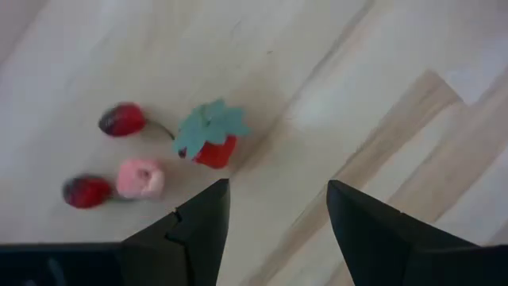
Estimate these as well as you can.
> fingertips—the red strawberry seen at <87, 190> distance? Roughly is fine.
12 cm
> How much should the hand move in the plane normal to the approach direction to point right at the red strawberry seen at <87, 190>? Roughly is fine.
11 cm to the left, 2 cm down
